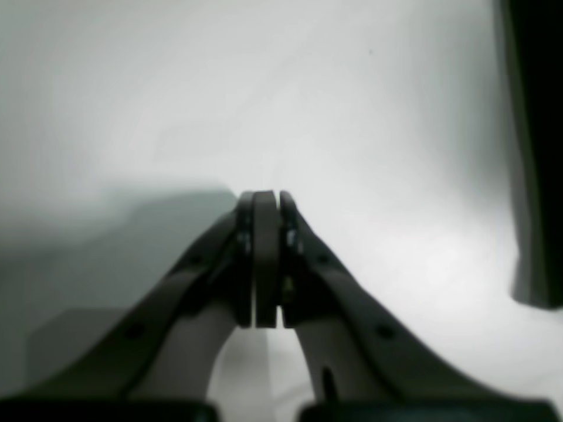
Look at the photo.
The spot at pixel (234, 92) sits 14 centimetres from the camera.
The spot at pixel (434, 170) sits 15 centimetres from the camera.
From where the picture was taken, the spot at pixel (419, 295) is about 14 centimetres away.
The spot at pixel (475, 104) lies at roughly 15 centimetres from the camera.
